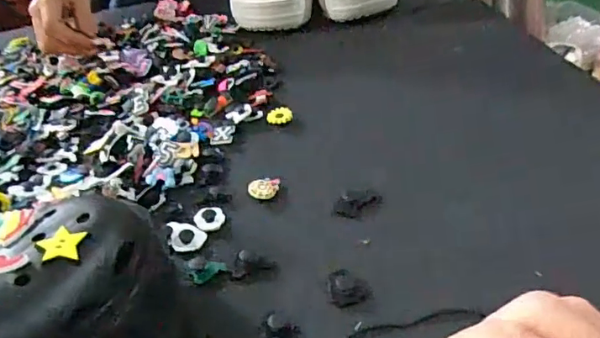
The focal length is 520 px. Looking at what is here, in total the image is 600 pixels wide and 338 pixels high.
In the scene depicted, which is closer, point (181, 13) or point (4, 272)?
point (4, 272)

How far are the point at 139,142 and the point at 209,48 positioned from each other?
0.23 metres

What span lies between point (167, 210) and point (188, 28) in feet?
1.19

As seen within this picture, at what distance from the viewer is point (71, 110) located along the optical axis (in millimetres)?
560

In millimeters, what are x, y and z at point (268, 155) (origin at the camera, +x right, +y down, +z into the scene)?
(-28, -12, 472)

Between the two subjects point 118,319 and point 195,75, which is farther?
point 195,75

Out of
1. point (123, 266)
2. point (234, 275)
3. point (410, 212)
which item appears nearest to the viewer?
point (123, 266)

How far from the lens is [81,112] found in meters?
0.56

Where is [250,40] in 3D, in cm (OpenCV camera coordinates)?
(-6.5, -16.7, 67.9)

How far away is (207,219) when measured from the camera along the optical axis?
0.41 meters

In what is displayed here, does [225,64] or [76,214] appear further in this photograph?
[225,64]

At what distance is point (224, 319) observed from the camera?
0.33 meters

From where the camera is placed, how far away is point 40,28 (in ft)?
2.03

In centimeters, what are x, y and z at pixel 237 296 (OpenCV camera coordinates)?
(-4.2, 8.5, 34.8)

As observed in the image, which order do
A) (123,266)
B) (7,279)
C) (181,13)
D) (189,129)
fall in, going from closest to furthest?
1. (7,279)
2. (123,266)
3. (189,129)
4. (181,13)

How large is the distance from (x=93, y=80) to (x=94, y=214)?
344 mm

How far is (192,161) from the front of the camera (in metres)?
0.46

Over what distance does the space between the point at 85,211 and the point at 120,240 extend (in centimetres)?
2.8

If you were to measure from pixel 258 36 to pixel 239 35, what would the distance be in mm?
26

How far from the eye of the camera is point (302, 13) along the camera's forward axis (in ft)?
2.20

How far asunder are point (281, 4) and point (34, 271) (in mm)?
486

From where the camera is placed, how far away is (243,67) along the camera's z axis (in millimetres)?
582

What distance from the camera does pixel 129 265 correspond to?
0.994 feet
